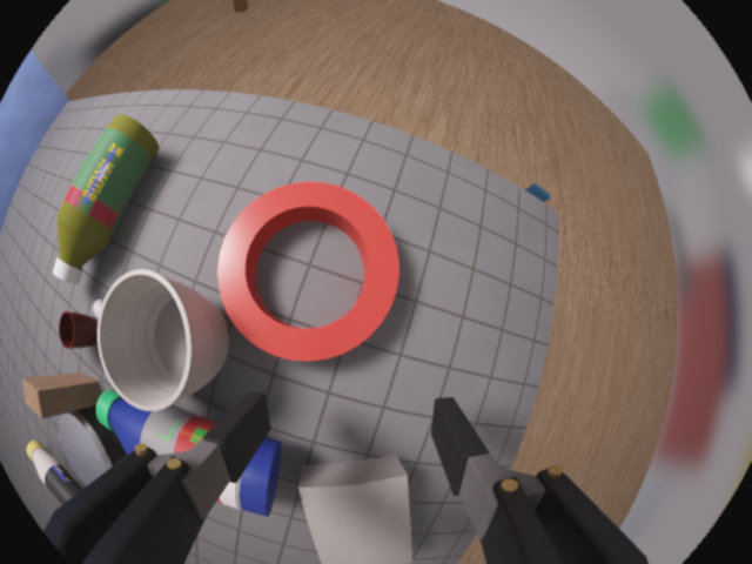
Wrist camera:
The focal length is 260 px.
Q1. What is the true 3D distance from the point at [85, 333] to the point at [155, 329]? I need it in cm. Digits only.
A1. 8.0

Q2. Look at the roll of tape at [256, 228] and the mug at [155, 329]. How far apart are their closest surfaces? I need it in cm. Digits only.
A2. 0.9

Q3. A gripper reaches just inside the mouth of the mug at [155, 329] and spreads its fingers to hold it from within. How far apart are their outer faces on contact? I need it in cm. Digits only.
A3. 6.8

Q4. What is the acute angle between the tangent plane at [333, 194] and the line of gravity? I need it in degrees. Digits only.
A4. 90

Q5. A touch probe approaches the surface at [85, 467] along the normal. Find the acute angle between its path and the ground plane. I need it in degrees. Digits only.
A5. 90

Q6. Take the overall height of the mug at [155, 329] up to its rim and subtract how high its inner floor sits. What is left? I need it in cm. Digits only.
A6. 5.4

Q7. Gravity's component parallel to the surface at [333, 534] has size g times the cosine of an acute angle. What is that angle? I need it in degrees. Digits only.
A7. 90

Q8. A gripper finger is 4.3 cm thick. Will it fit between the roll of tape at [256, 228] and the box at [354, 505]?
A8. Yes.

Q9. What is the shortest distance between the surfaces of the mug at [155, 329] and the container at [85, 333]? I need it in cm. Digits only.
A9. 4.9

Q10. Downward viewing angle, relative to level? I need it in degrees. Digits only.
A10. 76

